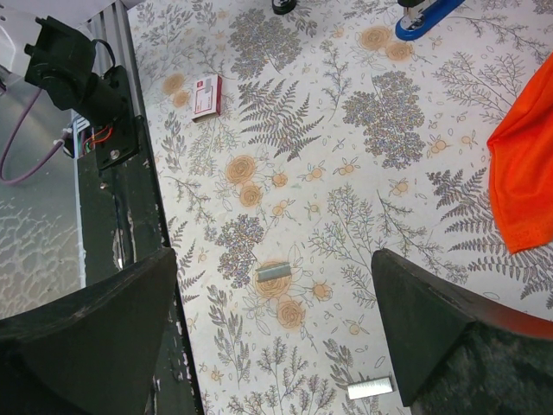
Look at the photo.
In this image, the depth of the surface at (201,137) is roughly 0.509 m.
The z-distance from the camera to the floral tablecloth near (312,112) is 0.460 m.
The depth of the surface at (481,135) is 0.374 m.
